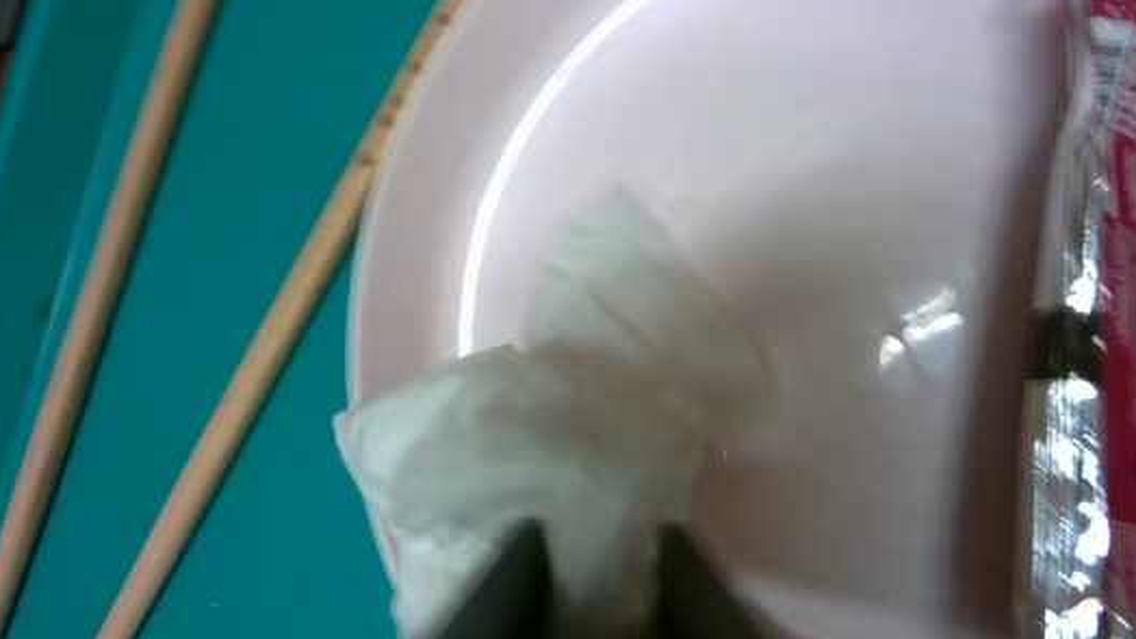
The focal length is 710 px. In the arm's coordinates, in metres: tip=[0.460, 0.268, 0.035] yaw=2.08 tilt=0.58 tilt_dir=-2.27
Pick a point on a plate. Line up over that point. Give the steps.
Plate: pixel (785, 72)
Where the gripper would land: (596, 558)
Offset right in the picture ≈ 0.027 m
Offset up in the picture ≈ 0.080 m
Picture right, in the arm's axes = (cos(yaw), sin(yaw)) = (cos(2.08), sin(2.08)) = (-0.487, 0.873)
Picture up, in the arm's axes = (-sin(yaw), cos(yaw)) = (-0.873, -0.487)
Move = offset right × picture right + offset up × picture up = 0.027 × (-0.487, 0.873) + 0.080 × (-0.873, -0.487) = (-0.083, -0.015) m
Target = tip + move = (0.460, 0.268) + (-0.083, -0.015) = (0.377, 0.253) m
Length of the move = √((-0.083)² + (-0.015)²) = 0.084 m
Lined up before the move (within 0.02 m)? 0.084 ≥ 0.02, so no
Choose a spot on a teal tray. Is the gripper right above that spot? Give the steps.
Teal tray: pixel (269, 616)
Where the gripper would land: (596, 558)
Offset right in the picture ≈ -0.083 m
Offset up in the picture ≈ -0.028 m
Picture right, in the arm's axes = (cos(yaw), sin(yaw)) = (cos(2.08), sin(2.08)) = (-0.487, 0.873)
Picture up, in the arm's axes = (-sin(yaw), cos(yaw)) = (-0.873, -0.487)
Move = offset right × picture right + offset up × picture up = -0.083 × (-0.487, 0.873) + (-0.028) × (-0.873, -0.487) = (0.065, -0.059) m
Target = tip + move = (0.460, 0.268) + (0.065, -0.059) = (0.525, 0.209) m
Length of the move = √(0.065² + (-0.059)²) = 0.088 m
Lined up (within 0.02 m)? 0.088 ≥ 0.02, so no
